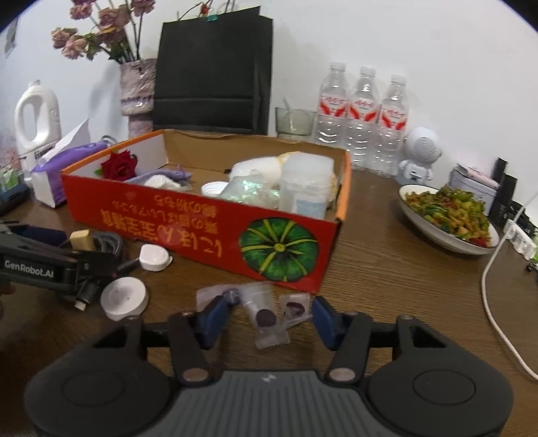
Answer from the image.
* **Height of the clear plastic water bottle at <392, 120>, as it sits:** 8 inches.
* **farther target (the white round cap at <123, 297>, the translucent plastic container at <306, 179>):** The translucent plastic container.
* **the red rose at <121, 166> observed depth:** 12 inches.
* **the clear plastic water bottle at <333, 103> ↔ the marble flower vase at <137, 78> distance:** 18 inches.
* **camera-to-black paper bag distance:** 16 inches.
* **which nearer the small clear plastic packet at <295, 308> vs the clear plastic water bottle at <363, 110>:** The small clear plastic packet.
